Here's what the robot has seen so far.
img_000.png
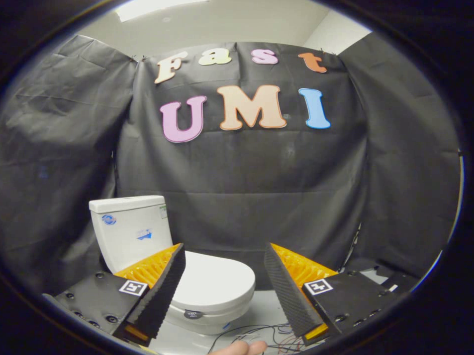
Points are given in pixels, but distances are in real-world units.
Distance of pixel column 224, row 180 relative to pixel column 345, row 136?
30.6 in

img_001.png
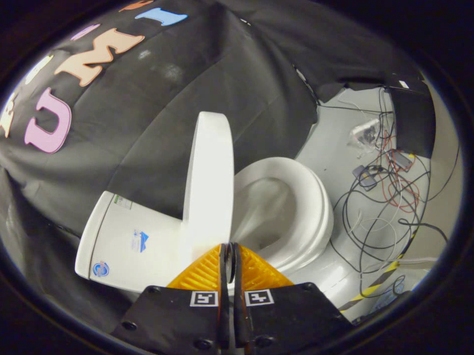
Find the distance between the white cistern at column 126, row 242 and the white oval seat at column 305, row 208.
17.5 in

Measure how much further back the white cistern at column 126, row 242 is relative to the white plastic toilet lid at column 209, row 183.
7.5 in

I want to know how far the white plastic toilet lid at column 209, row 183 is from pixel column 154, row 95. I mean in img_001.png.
23.8 in

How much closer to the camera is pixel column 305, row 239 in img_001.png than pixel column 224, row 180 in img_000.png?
24.1 in

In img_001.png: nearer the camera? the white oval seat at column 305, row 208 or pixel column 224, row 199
pixel column 224, row 199

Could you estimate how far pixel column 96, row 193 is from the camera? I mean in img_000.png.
25.7 in

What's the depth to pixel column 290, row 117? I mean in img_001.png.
30.8 in

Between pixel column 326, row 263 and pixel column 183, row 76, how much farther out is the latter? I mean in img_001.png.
3.1 in

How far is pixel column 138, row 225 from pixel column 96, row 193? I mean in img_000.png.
16.6 in

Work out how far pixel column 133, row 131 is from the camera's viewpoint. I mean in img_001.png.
20.6 in

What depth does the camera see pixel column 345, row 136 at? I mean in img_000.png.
31.1 in

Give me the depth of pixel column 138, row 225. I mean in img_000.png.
20.9 in

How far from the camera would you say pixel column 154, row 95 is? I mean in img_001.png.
19.8 in

